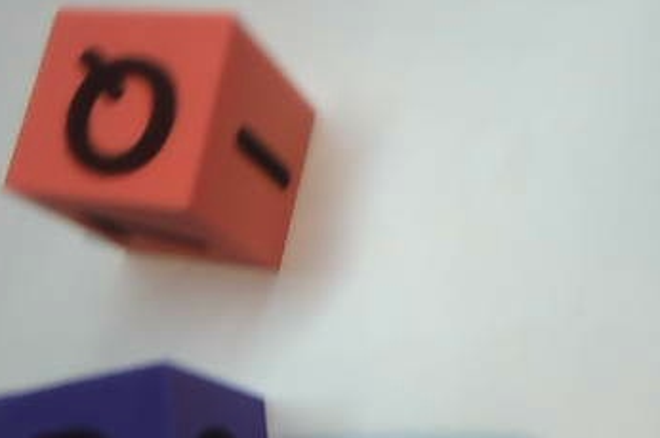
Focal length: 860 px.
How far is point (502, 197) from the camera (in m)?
0.231
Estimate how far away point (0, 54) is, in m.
0.287
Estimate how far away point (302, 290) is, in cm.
23.9
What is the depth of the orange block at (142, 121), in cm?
21.3
